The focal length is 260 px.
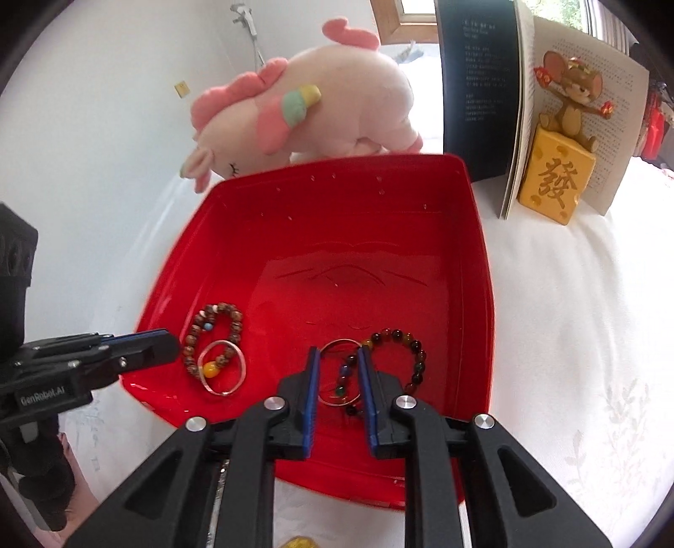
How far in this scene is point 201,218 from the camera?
0.23 metres

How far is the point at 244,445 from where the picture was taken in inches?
2.26

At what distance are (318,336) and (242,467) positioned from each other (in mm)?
149

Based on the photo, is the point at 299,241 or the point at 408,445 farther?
the point at 299,241

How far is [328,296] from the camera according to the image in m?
0.22

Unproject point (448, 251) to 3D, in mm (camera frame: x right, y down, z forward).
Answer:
(96, -31, 205)

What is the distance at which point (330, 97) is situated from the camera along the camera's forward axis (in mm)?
215

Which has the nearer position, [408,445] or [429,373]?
[408,445]

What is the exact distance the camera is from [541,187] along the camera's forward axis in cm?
18.1

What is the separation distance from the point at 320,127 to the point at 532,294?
0.26 m

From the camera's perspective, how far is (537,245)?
7.21 inches

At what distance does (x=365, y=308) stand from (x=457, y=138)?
177 mm

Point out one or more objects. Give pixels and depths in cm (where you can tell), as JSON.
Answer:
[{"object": "thin copper bangle", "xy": [337, 398]}, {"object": "square red plastic tray", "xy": [476, 270], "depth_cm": 13.8}, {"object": "dark multicolour bead bracelet", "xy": [411, 358]}]

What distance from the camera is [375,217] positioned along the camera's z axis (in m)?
0.25

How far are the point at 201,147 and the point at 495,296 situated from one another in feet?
1.11

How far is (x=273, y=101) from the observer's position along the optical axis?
0.21 metres

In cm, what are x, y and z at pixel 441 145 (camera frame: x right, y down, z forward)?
(13.9, -18.7, 28.6)

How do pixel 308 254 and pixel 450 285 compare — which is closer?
pixel 450 285
